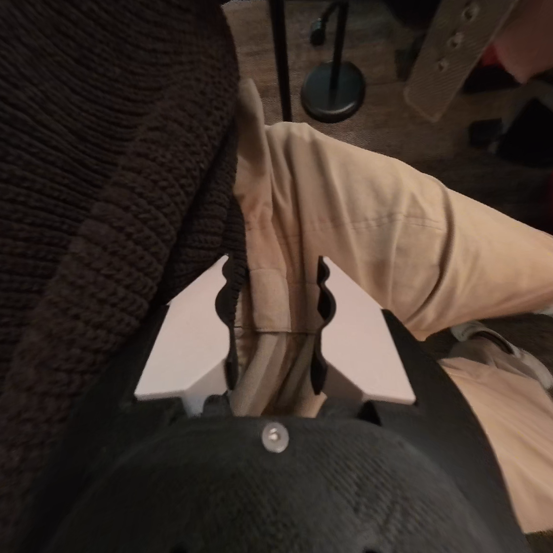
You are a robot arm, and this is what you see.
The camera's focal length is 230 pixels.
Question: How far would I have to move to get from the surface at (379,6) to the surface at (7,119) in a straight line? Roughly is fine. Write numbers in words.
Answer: One hundred forty-one centimetres

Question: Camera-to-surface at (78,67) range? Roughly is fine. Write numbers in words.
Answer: Nine centimetres

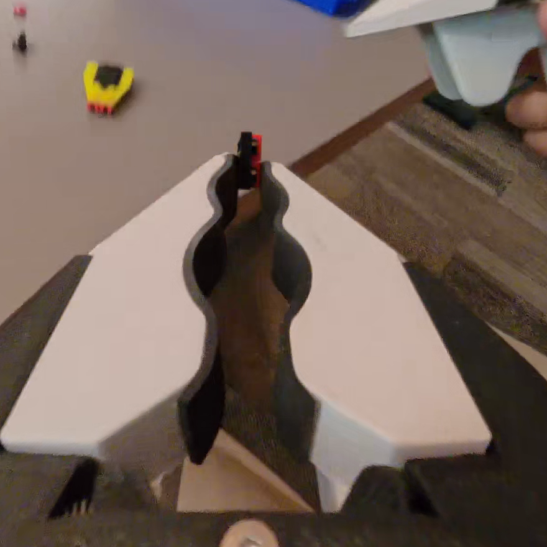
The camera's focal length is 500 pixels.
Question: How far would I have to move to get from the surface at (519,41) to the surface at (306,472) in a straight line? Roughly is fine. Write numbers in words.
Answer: Sixty-eight centimetres

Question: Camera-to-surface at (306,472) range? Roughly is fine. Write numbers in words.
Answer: Seventy-eight centimetres

